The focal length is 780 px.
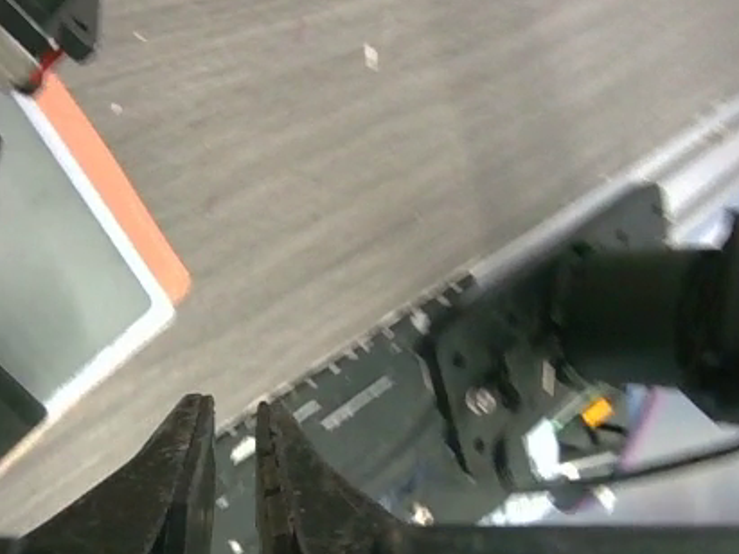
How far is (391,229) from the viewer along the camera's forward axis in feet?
1.010

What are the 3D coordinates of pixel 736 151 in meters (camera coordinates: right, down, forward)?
(0.227, -0.077, 0.538)

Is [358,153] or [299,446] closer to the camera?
[299,446]

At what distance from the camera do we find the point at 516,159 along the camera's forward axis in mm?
367

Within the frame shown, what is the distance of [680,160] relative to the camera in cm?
48.3

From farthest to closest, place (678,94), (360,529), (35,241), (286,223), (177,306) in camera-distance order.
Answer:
1. (678,94)
2. (286,223)
3. (177,306)
4. (35,241)
5. (360,529)

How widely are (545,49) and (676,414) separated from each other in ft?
0.694

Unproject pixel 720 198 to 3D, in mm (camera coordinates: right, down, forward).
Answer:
(212, -47, 522)

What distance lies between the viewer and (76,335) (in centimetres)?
19.7

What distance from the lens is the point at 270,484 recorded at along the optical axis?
10.1 cm

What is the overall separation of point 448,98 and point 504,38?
4.9cm

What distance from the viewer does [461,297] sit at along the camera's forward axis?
338 mm

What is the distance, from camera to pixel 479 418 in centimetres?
33.3

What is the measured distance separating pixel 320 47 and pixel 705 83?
0.313 m

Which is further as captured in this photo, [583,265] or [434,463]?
[583,265]

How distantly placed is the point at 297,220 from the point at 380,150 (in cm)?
5.0

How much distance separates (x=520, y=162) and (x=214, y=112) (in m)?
0.168

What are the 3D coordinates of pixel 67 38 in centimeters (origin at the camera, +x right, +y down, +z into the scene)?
(-4.2, -3.3, 10.4)

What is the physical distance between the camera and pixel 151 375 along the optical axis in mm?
230

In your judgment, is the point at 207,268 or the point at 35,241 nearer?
the point at 35,241

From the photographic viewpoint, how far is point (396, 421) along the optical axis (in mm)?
310

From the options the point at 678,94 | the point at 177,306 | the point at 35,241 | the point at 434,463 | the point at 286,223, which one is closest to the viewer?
the point at 35,241

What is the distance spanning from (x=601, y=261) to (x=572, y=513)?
12.7cm
